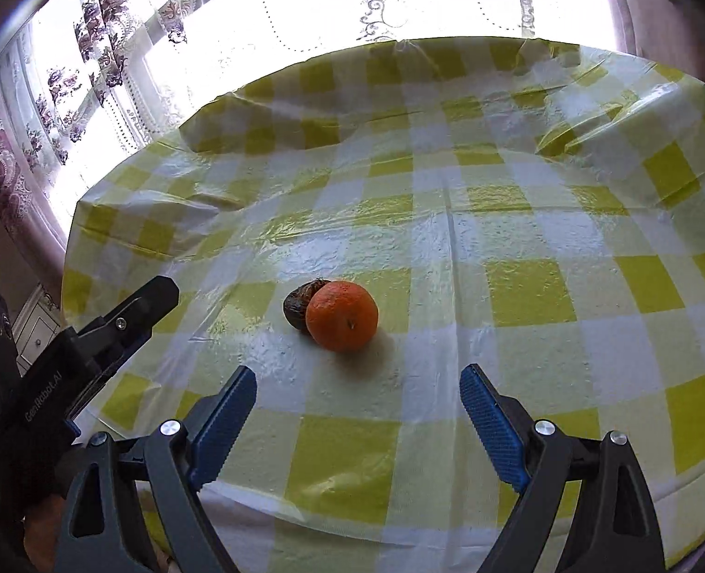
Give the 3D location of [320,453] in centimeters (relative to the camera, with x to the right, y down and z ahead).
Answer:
(-1.8, 9.0, 13.5)

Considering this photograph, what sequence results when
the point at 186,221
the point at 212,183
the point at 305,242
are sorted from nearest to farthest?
the point at 305,242 < the point at 186,221 < the point at 212,183

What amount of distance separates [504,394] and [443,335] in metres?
0.052

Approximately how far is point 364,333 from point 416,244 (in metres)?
0.100

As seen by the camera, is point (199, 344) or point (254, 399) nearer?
point (254, 399)

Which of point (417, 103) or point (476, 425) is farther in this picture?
point (417, 103)

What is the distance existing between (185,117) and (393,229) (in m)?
0.593

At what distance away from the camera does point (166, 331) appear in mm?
254

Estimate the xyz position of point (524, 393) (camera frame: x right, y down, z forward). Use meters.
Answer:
(0.090, 0.056, 0.122)

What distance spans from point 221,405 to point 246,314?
0.510 ft

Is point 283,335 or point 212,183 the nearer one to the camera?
point 283,335

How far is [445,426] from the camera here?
4.98 inches

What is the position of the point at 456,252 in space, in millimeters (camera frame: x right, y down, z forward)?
(79, -26, 205)

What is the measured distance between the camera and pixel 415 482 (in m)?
0.111

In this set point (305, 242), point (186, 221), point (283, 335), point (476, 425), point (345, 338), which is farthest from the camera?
point (186, 221)

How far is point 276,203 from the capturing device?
14.42 inches

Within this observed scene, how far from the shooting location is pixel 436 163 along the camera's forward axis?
0.315 metres

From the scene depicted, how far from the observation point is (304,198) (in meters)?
0.351

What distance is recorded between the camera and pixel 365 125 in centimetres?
40.7

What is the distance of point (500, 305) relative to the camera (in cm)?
16.3

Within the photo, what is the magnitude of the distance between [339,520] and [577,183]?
357 mm

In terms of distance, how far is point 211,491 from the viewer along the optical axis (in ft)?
0.423

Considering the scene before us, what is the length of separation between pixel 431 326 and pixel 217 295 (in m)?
0.207
